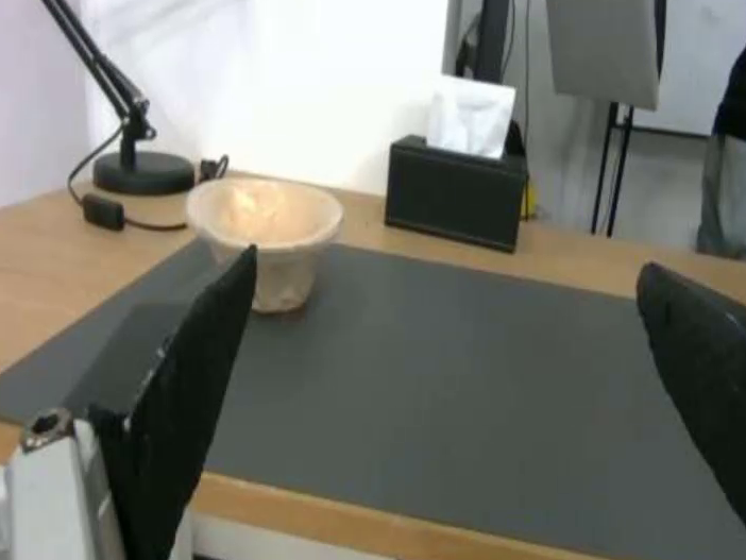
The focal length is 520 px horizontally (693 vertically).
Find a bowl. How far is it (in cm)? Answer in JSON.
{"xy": [236, 213], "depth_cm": 57.7}
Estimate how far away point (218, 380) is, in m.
0.114
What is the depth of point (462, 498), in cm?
33.6
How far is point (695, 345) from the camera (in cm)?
10.6
